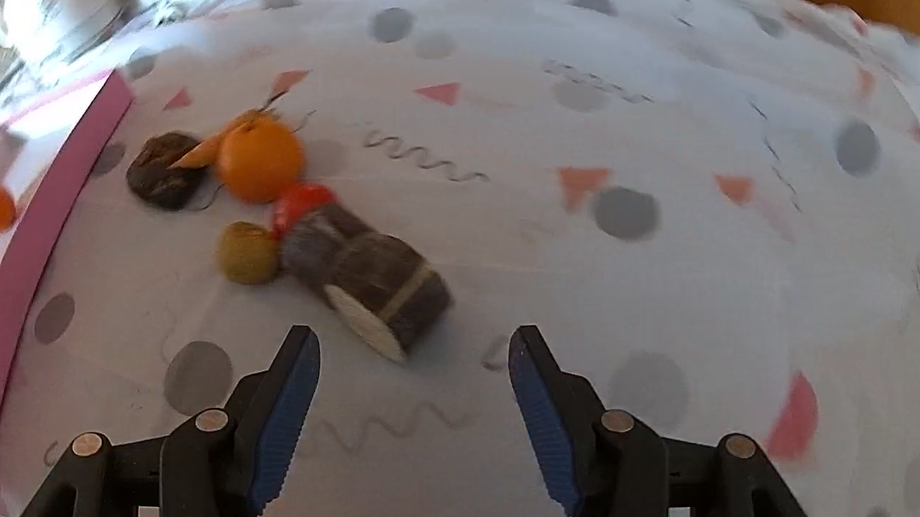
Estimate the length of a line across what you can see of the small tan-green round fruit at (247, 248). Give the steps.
True span ≈ 2.4 cm
Endpoints: (247, 222), (247, 283)
Span in pixels = 283 - 222 = 61 px
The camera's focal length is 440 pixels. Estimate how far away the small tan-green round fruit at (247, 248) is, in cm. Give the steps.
Depth = focal length * true span / span in pixels = 440 * 2.4 / 61 = 17.3 cm
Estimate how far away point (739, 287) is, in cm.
14.3
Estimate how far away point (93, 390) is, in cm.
14.4
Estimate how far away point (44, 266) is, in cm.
18.8
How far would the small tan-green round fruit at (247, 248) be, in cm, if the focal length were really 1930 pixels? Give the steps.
Depth = focal length * true span / span in pixels = 1930 * 2.4 / 61 = 75.9 cm
